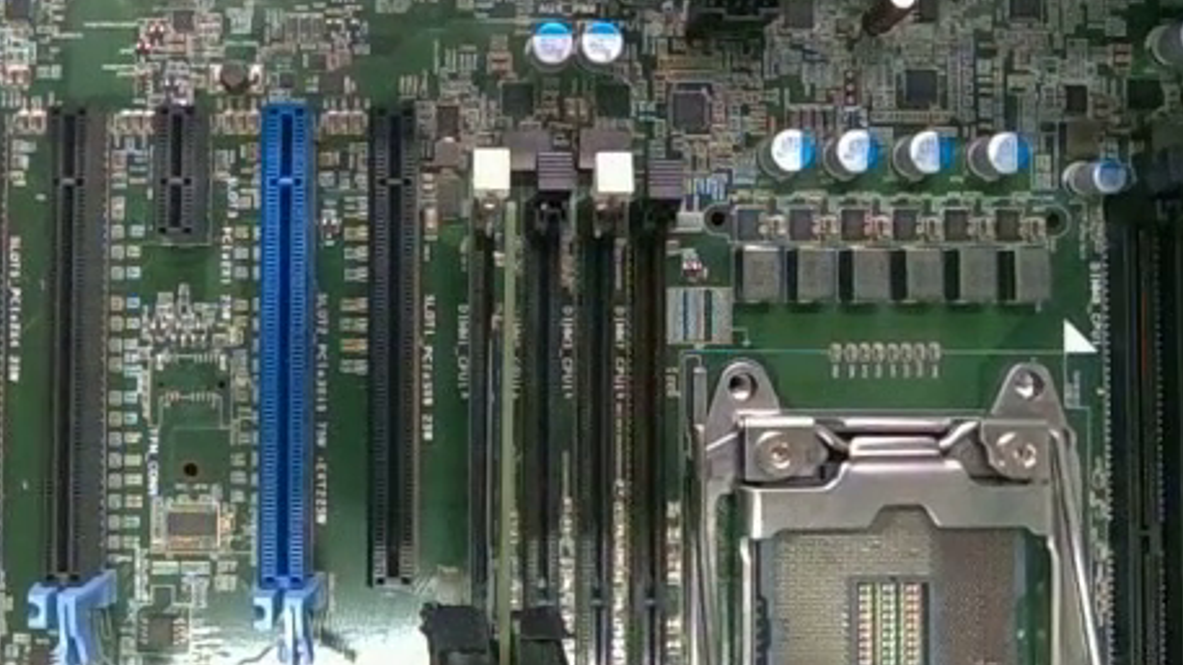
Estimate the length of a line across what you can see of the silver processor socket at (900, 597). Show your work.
Physical size ≈ 7.5 cm
Edges: (693, 593), (1092, 601)
Size in pixels = √((1092 − 693)² + (601 − 593)²) = 399 px
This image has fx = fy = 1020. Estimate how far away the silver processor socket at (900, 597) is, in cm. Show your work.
Distance = focal length × physical size ÷ size in pixels = 1020 × 7.5 ÷ 399 = 19.2 cm
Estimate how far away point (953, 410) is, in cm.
19.7
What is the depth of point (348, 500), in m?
0.197
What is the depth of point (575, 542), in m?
0.196
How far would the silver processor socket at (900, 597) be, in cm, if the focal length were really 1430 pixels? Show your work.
Distance = focal length × physical size ÷ size in pixels = 1430 × 7.5 ÷ 399 = 26.9 cm
